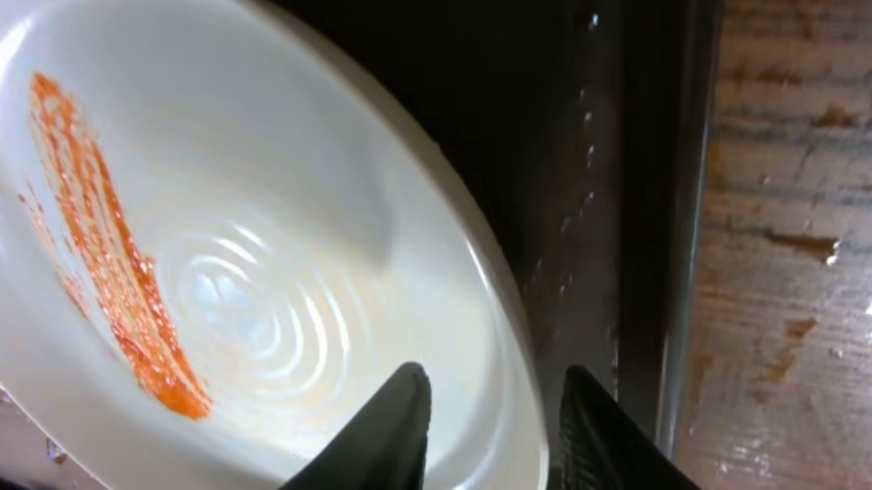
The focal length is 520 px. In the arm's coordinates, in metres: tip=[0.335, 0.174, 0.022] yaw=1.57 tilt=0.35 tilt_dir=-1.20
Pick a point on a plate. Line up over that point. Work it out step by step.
Plate: pixel (239, 249)
Where the gripper would land: (534, 281)
Gap right in the picture ~ -0.076 m
Gap up in the picture ~ -0.004 m
Picture right, in the arm's axes = (cos(yaw), sin(yaw)) = (cos(1.57), sin(1.57)) = (0.001, 1.000)
Picture up, in the arm's axes = (-sin(yaw), cos(yaw)) = (-1.000, 0.001)
Move = gap right * picture right + gap up * picture up = -0.076 * (0.001, 1.000) + (-0.004) * (-1.000, 0.001) = (0.004, -0.076) m
Goal = tip + move = (0.335, 0.174) + (0.004, -0.076) = (0.339, 0.098) m
Length of the move = sqrt(0.004**2 + (-0.076)**2) = 0.076 m
Lined up to begin with (within 0.02 m)? 0.076 >= 0.02, so no
